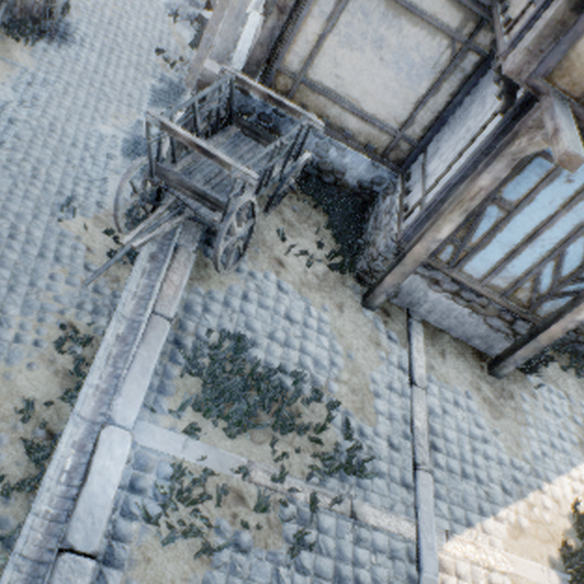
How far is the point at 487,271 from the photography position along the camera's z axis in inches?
376

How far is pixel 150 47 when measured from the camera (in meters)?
18.0

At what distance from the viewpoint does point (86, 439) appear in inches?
243

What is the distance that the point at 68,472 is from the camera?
19.2 feet

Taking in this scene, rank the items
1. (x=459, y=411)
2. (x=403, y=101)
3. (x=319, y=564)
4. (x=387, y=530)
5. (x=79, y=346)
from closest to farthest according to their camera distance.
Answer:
1. (x=319, y=564)
2. (x=387, y=530)
3. (x=79, y=346)
4. (x=459, y=411)
5. (x=403, y=101)

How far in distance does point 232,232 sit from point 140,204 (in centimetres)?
154

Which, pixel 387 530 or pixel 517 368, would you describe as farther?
pixel 517 368

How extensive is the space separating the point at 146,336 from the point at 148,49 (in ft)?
43.9

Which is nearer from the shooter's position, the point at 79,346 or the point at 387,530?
the point at 387,530

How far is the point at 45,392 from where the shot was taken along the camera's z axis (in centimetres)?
783

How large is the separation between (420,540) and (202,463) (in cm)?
296

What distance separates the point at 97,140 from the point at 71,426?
29.4 ft

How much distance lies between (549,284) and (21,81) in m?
12.1

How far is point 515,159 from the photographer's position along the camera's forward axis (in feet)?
25.3

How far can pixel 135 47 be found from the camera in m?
17.6

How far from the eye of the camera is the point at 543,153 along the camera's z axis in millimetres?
8118

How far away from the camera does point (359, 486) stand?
7500 mm

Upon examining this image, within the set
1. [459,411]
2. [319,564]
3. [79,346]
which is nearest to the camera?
[319,564]

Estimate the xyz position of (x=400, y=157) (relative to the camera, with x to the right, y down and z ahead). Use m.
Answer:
(1.94, -2.40, 10.92)

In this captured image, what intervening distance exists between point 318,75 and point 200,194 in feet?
10.5

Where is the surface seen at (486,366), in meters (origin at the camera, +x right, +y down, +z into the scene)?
(3.38, 1.32, 10.41)

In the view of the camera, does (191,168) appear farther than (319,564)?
Yes

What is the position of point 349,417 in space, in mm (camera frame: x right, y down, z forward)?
(792, 1736, 8159)
